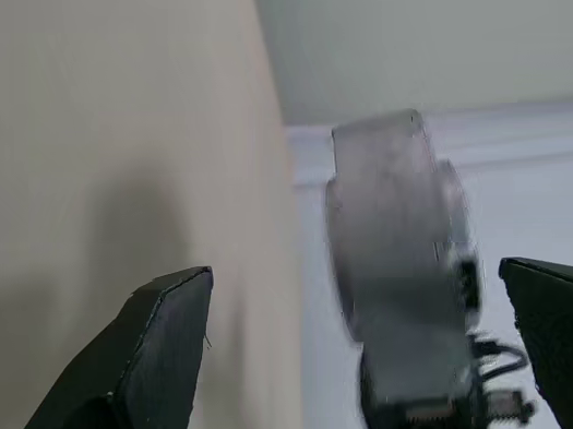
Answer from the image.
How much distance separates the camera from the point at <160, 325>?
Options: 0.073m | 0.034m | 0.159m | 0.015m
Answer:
0.073m
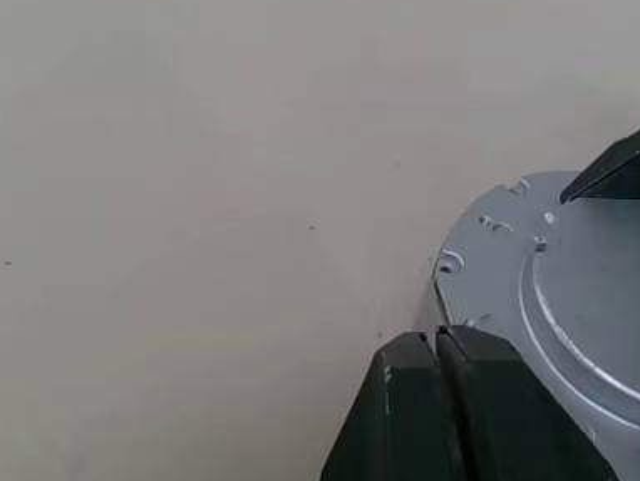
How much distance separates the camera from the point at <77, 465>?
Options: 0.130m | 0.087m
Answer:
0.130m
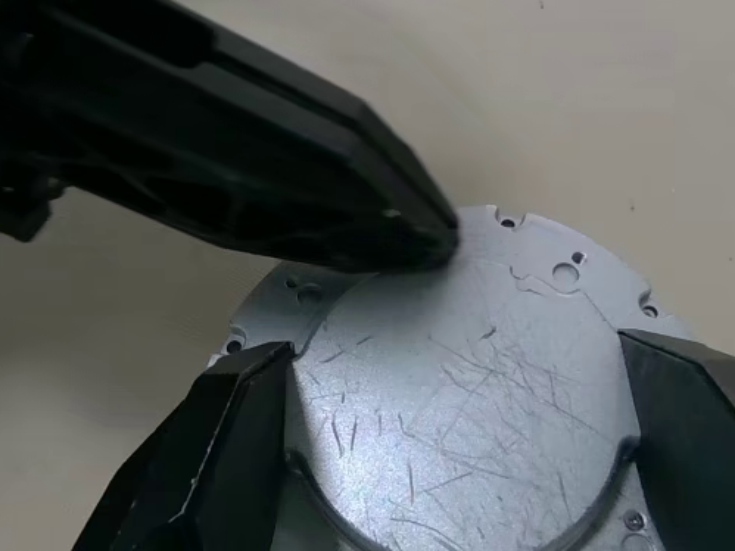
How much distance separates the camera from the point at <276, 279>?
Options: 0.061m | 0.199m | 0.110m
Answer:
0.110m
